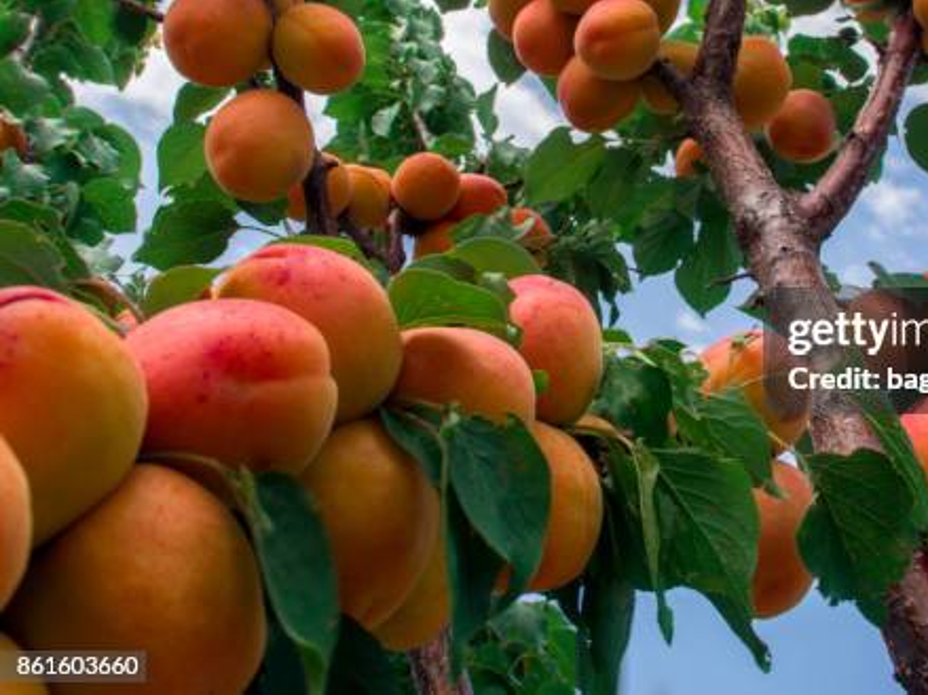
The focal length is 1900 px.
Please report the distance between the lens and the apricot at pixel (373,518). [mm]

Its depth is about 461 millimeters.

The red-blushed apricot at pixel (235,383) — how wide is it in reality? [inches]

Somewhere near 2.0 inches.

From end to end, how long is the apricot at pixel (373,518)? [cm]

4.9 centimeters.

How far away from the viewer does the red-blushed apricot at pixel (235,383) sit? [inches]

Approximately 17.2 inches.

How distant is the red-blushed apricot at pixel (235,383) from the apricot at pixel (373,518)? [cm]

5.1 centimeters or so.

